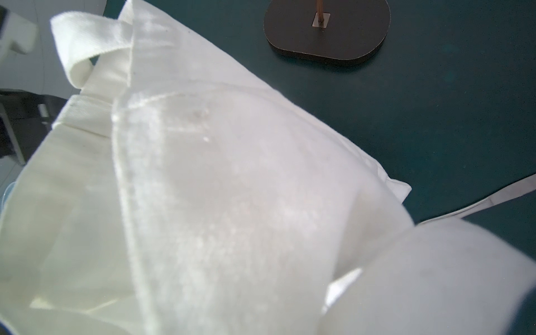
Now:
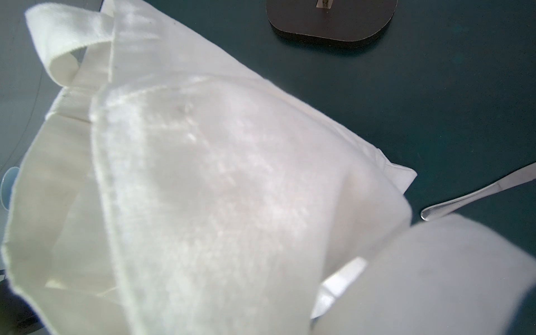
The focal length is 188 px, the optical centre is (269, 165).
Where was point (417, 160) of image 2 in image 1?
[411, 175]
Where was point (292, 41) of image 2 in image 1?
[290, 58]
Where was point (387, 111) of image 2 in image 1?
[382, 127]
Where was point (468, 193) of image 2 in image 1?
[462, 207]
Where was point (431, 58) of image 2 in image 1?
[423, 76]
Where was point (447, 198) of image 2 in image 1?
[442, 213]
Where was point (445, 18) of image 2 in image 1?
[436, 38]
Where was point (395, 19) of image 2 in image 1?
[389, 38]
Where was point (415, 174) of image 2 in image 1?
[410, 189]
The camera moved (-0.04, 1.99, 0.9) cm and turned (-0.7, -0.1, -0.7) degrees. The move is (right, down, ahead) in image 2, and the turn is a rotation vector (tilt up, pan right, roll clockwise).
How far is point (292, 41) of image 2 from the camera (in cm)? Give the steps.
Match in image 1: (290, 58)
Lens distortion: small, but non-square pixels can throw off triangulation
Estimated depth ≈ 35.0 cm
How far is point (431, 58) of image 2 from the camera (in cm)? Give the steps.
Match in image 1: (423, 76)
Lens distortion: small, but non-square pixels can throw off triangulation
Estimated depth ≈ 28.2 cm
